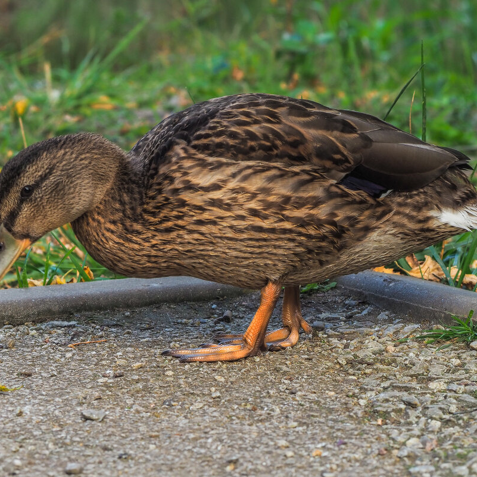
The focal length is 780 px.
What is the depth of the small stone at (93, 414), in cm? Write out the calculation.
Opposite edges: (80, 412), (106, 414)
Actual size ~ 7.9 cm
Size in the image = sqrt((106 - 80)**2 + (414 - 412)**2) = 26 px
Depth = focal length * actual size / size in the image = 780 * 7.9 / 26 = 237.0 cm
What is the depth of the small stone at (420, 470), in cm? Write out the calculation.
Opposite edges: (408, 470), (434, 470)
Actual size ~ 6.9 cm
Size in the image = 434 - 408 = 26 px
Depth = focal length * actual size / size in the image = 780 * 6.9 / 26 = 207.0 cm
